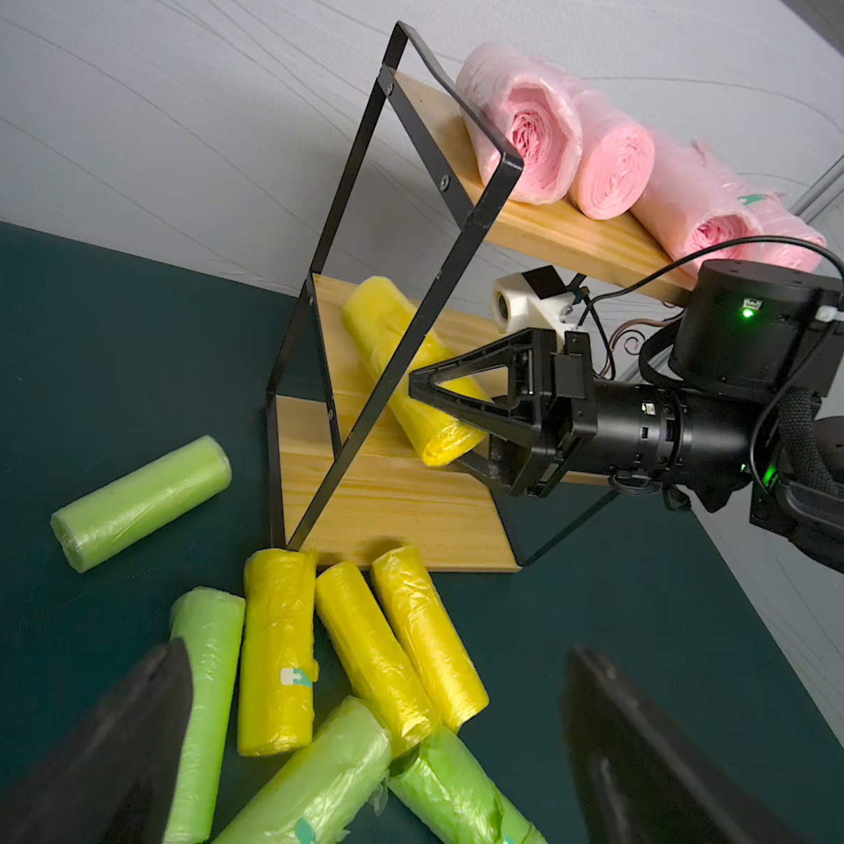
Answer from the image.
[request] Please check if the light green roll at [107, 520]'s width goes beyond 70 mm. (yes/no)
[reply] No
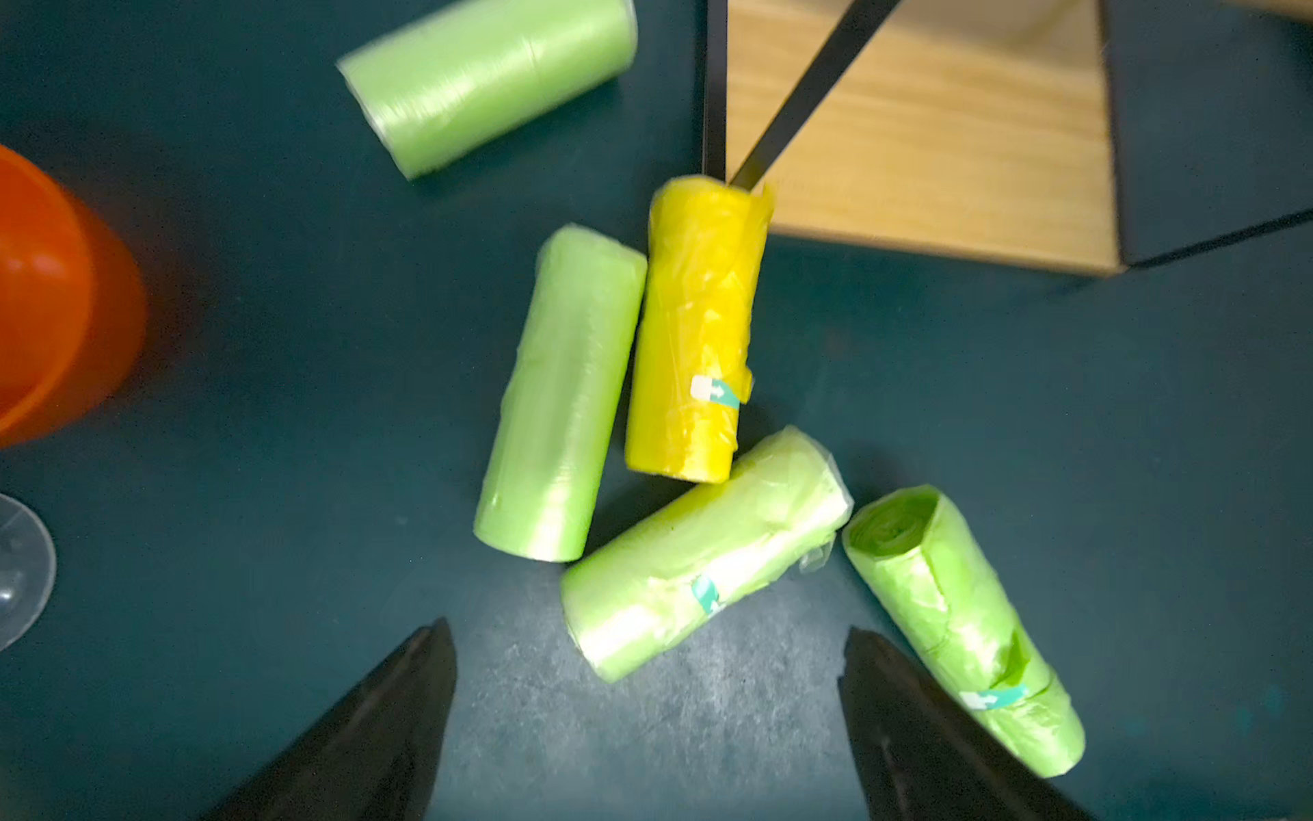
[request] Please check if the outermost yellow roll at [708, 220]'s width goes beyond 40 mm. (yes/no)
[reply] Yes
